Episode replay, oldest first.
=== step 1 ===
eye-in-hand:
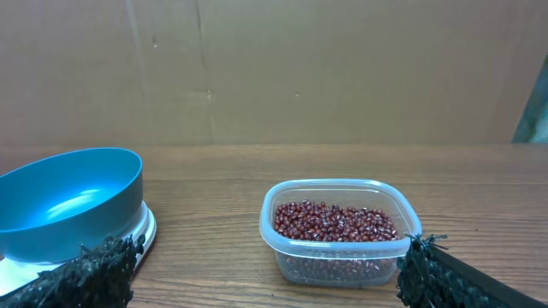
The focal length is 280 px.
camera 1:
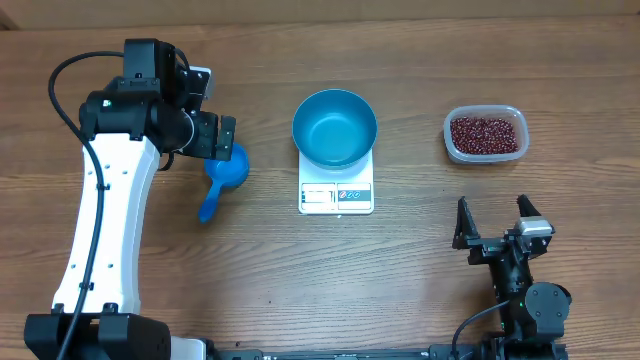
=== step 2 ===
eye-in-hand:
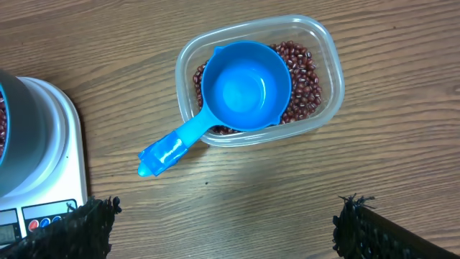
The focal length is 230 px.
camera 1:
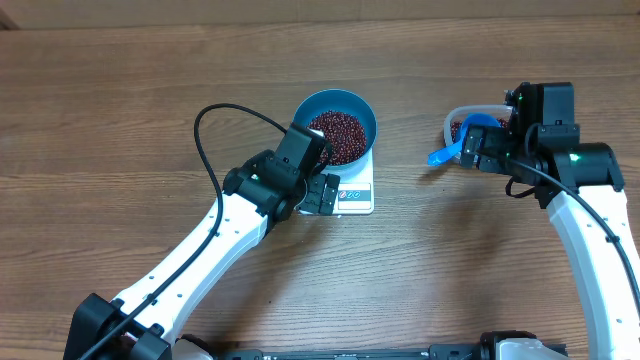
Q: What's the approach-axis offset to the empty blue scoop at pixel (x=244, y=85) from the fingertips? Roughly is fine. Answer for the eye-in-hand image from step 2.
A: 19 centimeters
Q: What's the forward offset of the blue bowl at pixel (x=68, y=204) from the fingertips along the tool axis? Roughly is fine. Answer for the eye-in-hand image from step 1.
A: 23 centimeters
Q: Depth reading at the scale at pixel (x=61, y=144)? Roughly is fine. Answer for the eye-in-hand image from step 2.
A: 27 centimeters
